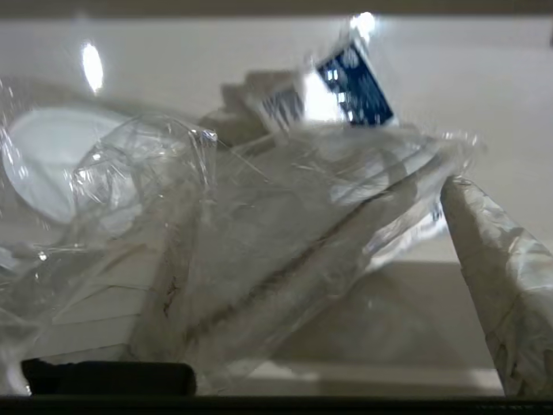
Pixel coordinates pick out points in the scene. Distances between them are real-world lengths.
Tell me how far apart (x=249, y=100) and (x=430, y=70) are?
6.26 inches

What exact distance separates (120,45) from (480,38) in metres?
0.305

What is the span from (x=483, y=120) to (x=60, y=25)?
1.244 feet

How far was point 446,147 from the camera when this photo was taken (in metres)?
0.330

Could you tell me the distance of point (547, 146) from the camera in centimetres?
32.3

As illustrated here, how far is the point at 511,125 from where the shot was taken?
319mm

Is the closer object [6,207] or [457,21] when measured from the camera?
[457,21]

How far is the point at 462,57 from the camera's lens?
0.302 metres

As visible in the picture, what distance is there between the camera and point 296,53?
1.023 ft

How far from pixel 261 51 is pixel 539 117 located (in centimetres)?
25.3

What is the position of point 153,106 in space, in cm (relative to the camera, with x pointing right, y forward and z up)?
(-11.2, 34.0, 9.2)

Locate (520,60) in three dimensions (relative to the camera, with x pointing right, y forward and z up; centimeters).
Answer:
(20.5, 29.8, 12.4)

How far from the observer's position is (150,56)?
1.060 ft

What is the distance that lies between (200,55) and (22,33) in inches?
6.20

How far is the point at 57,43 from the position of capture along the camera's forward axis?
0.326 m

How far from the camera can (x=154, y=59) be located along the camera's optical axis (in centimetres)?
32.4

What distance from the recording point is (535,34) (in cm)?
28.9

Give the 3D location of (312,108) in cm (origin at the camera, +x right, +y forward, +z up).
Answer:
(3.2, 32.5, 8.8)

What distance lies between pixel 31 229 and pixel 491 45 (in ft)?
1.571
